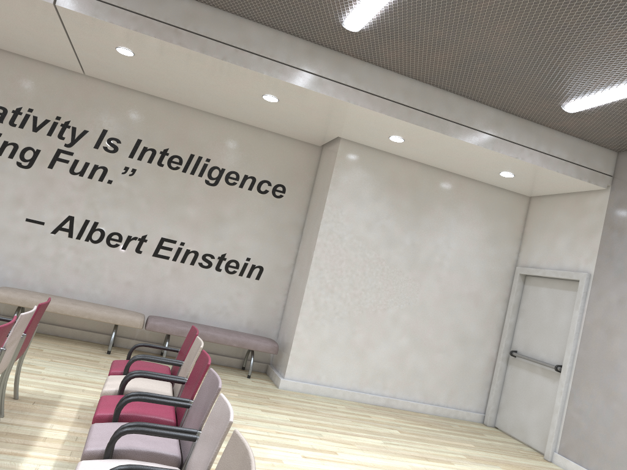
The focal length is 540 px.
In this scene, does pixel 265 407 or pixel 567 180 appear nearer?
pixel 265 407

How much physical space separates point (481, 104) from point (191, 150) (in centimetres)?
400

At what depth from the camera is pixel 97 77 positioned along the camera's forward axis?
733 cm

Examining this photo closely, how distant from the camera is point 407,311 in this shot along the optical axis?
7817 mm

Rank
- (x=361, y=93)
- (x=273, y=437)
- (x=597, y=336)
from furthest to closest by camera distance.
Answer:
(x=597, y=336) → (x=361, y=93) → (x=273, y=437)

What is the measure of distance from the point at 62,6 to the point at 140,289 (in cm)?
383

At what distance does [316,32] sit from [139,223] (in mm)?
3723

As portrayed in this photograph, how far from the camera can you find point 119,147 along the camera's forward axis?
24.7 feet

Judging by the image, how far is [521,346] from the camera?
7868mm

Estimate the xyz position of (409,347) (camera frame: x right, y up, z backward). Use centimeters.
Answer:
(138, -161, -783)

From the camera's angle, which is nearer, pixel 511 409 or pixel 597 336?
pixel 597 336

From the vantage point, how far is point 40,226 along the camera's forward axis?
7.24m

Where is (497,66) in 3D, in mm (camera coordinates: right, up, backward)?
(1815, 1669, -5355)

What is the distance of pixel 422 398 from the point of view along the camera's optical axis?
7.89 metres

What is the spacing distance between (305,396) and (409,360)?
165 cm

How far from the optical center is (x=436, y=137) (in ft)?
21.1

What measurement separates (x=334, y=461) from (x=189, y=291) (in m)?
3.70

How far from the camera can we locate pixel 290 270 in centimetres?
820

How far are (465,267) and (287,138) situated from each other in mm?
3298

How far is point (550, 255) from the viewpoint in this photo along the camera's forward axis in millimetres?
7680

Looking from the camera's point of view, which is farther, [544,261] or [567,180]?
[544,261]

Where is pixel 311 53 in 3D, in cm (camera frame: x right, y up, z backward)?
(-2, 195, -581)

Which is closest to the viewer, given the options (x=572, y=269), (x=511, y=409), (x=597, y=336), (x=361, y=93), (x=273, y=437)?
(x=273, y=437)
